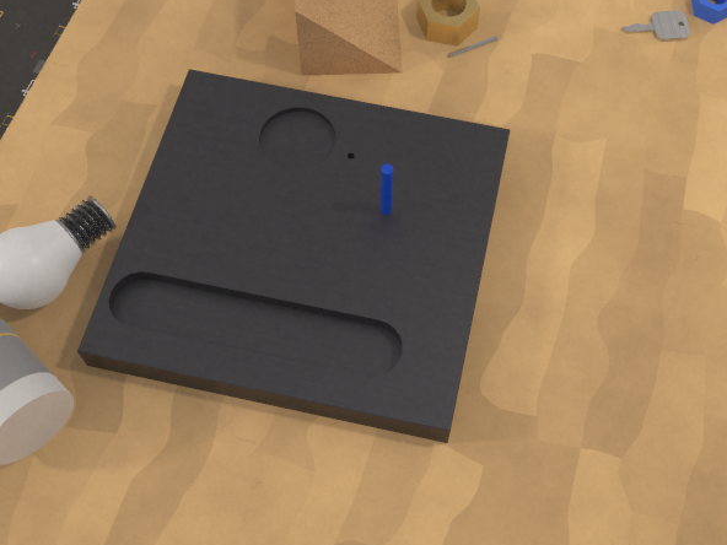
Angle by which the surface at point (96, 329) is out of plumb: 90 degrees
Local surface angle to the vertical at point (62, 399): 0 degrees
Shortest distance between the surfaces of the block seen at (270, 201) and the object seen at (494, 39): 66 millimetres
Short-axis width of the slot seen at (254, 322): 36 millimetres
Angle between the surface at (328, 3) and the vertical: 47 degrees
